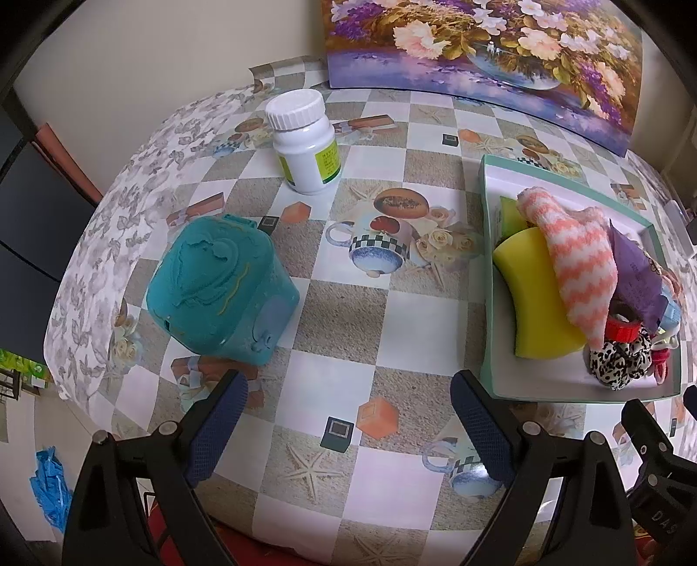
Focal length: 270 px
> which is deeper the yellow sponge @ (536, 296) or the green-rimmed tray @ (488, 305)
the green-rimmed tray
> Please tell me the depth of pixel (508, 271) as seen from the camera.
approx. 16.5 centimetres
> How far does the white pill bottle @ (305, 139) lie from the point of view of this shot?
approx. 19.4 centimetres
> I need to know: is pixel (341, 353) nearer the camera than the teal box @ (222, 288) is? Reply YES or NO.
NO
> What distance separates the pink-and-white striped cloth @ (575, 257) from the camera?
approx. 13.0 centimetres
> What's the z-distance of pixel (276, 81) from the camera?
approx. 38.4 centimetres
